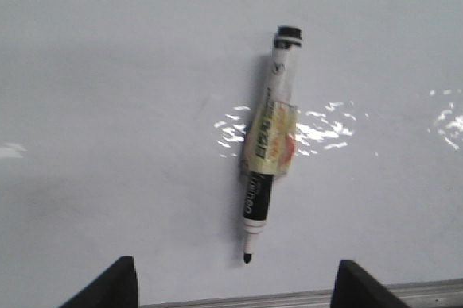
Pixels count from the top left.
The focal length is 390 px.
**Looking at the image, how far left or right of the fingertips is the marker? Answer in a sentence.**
My estimate is 1.1 inches to the right.

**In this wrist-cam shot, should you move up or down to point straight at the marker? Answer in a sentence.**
The gripper should go up.

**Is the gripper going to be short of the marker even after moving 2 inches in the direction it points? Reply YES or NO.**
YES.

